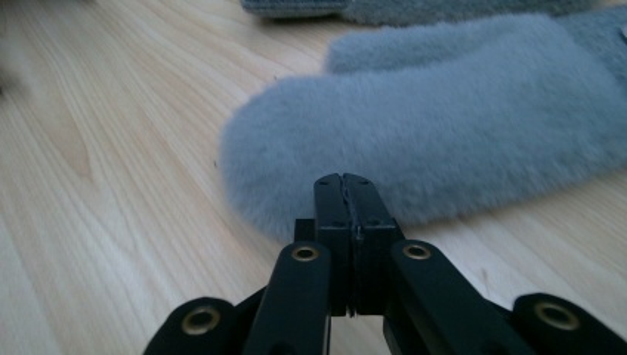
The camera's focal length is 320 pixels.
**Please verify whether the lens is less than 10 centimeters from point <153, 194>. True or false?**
False.

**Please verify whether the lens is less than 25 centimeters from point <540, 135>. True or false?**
True.

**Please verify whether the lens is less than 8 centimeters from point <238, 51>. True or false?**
False.

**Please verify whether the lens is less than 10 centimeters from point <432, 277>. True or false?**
True.

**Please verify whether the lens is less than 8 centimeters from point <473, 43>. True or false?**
False.

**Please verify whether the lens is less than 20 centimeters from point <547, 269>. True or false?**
True.

